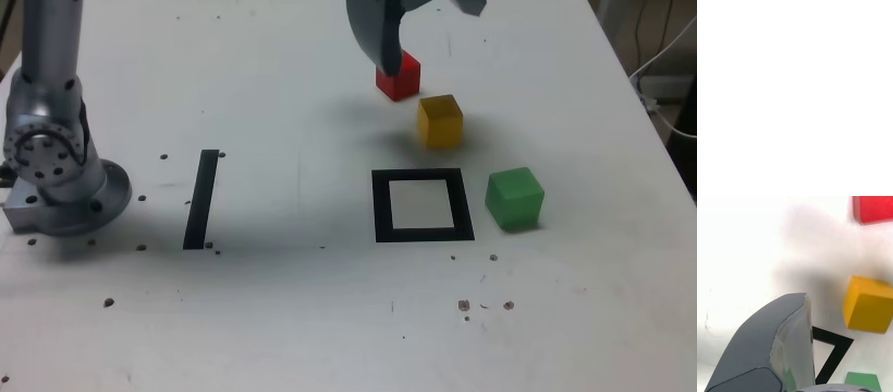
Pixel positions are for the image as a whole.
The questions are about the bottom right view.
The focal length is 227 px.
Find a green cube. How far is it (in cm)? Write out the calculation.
Pixel: (861, 380)
Edge pixels: (846, 375), (879, 383)
Size in pixels = √((879 - 846)² + (383 - 375)²) = 34 px
Real size ≈ 4.4 cm
Depth = focal length · real size / size in pixels = 227 · 4.4 / 34 = 29.4 cm
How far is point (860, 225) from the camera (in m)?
0.207
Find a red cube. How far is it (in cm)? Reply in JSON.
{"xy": [885, 197], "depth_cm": 16.0}
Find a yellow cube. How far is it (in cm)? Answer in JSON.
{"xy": [871, 305], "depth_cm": 20.7}
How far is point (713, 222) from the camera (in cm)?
20.8
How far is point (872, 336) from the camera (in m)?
0.275
